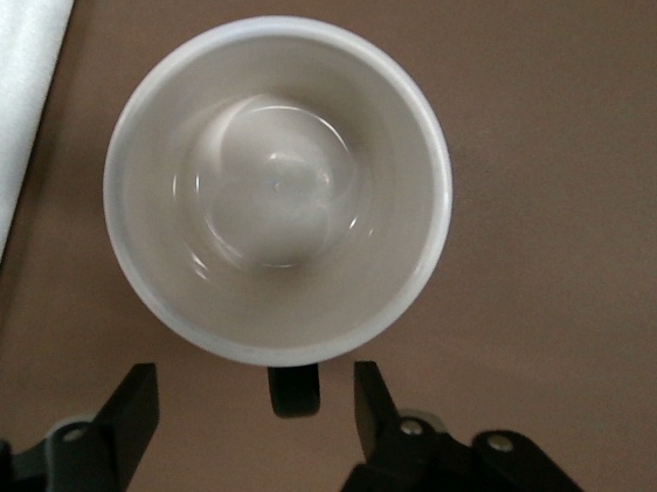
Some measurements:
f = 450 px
Set the gripper width for the cup: how wide is it? Answer in centimeters. Format: JSON

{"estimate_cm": 10}

How much is the distance from the dark handle at (295, 386) to the cup at (278, 177)? Answer in centimeters. Format: JSON

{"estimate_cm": 9}

